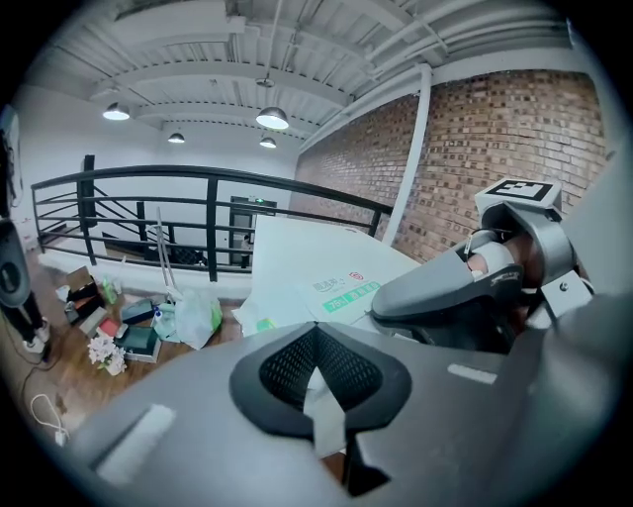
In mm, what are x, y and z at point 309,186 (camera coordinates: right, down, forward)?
(-69, -483, 1070)

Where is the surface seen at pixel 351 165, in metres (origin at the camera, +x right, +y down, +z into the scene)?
(0.530, -1.358, 2.170)

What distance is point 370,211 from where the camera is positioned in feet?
5.813

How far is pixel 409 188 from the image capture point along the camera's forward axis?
111.2 centimetres

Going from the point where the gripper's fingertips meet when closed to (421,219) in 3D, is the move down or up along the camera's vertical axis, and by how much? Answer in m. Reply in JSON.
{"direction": "up", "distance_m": 0.329}

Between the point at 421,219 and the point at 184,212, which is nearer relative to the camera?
the point at 421,219

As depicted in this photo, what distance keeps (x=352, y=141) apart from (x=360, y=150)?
1.293 feet

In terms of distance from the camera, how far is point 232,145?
446.0 centimetres

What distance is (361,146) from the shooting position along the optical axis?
1.939 metres

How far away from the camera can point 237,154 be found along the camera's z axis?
15.389 ft

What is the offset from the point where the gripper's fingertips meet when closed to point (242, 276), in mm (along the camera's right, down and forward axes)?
(-726, 193, 1215)

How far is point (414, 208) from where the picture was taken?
119.9 centimetres

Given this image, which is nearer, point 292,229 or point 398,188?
point 292,229

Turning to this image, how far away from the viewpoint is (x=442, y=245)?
3.160 feet

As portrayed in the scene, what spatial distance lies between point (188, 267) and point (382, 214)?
2.030 metres

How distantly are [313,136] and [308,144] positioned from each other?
2.521 feet

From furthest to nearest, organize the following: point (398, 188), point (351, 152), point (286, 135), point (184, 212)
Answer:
1. point (286, 135)
2. point (184, 212)
3. point (351, 152)
4. point (398, 188)

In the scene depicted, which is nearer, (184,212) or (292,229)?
(292,229)

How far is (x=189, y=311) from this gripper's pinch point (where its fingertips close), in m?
0.989

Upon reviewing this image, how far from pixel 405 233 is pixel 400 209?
9.84 inches

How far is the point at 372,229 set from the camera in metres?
1.440

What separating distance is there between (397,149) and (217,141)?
20.086 feet

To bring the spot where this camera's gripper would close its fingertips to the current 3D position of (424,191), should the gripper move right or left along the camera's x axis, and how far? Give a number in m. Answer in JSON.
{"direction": "right", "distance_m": 0.925}

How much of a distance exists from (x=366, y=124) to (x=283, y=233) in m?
2.417

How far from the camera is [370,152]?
1761 mm

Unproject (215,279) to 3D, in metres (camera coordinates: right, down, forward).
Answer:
(-0.875, 0.245, 1.113)

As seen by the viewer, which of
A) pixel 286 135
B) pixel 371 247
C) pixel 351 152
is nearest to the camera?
pixel 371 247
